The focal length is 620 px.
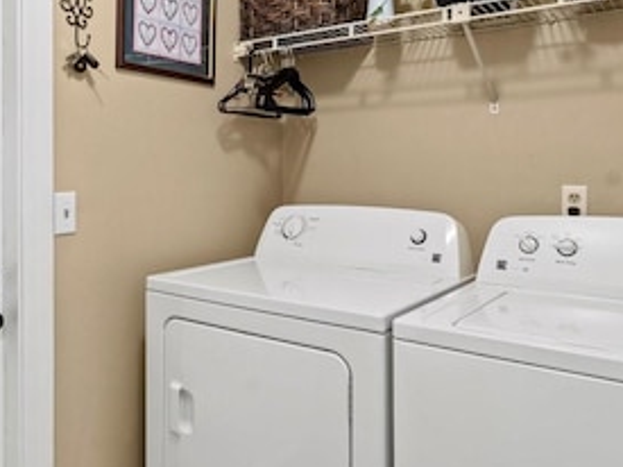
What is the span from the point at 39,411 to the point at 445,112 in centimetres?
154

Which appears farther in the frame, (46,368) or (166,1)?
(166,1)

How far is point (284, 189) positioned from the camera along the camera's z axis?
99.3 inches

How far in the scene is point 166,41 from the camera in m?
1.88

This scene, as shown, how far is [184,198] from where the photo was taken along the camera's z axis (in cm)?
203

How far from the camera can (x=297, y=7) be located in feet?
6.81

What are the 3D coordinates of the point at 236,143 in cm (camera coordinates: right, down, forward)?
(-29, -34, 225)

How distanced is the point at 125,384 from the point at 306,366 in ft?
2.28

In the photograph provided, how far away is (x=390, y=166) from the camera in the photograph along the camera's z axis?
7.40 ft

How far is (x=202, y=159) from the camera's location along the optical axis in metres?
2.10

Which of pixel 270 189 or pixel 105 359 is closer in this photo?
pixel 105 359

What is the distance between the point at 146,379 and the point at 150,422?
0.41ft

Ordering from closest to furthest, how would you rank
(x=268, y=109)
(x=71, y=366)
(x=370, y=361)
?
(x=370, y=361) → (x=71, y=366) → (x=268, y=109)

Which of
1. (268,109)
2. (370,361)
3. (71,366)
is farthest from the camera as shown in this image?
(268,109)

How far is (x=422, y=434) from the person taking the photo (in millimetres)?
1359

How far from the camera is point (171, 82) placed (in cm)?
193

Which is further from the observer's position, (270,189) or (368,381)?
(270,189)

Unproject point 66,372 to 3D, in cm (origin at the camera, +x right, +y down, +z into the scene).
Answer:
(-68, 38, 168)

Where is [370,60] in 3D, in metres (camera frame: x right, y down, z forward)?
(0.20, -0.65, 2.25)

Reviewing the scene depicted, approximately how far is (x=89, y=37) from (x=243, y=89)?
71 centimetres

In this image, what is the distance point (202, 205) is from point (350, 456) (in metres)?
1.00

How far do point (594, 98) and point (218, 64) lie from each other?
120cm

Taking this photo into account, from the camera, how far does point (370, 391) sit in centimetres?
140
